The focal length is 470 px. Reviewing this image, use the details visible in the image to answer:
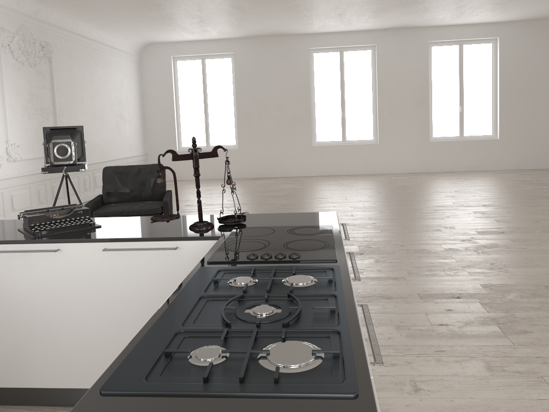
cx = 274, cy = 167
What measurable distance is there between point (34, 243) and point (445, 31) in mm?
12136

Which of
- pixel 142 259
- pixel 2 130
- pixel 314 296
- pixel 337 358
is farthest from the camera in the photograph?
pixel 2 130

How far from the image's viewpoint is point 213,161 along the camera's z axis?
43.5 feet

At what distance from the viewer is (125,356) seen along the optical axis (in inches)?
43.7

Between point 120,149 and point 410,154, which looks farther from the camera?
point 410,154

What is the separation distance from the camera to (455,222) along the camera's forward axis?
21.2ft

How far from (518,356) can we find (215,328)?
233cm

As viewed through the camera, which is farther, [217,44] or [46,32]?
[217,44]

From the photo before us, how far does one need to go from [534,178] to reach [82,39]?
10.2 metres

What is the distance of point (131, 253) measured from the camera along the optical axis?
7.72 feet

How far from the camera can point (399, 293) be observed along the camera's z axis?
3.88 metres

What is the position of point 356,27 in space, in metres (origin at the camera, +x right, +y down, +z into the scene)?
(2.09, -3.58, 12.03)

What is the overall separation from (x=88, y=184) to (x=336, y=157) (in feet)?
20.9

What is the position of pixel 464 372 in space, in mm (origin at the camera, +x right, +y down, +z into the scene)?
(1054, 1136, 2635)

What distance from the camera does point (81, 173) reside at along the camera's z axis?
9.72m

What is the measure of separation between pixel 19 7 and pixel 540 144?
1226 cm

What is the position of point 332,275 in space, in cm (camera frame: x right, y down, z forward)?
(20, 37, 163)

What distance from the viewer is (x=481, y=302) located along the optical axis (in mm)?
3624

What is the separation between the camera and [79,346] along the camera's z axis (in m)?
2.43

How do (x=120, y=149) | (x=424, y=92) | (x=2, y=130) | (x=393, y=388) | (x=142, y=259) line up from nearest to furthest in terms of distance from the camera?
(x=142, y=259) < (x=393, y=388) < (x=2, y=130) < (x=120, y=149) < (x=424, y=92)

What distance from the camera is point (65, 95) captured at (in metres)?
9.22

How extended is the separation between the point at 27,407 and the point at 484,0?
1044 cm
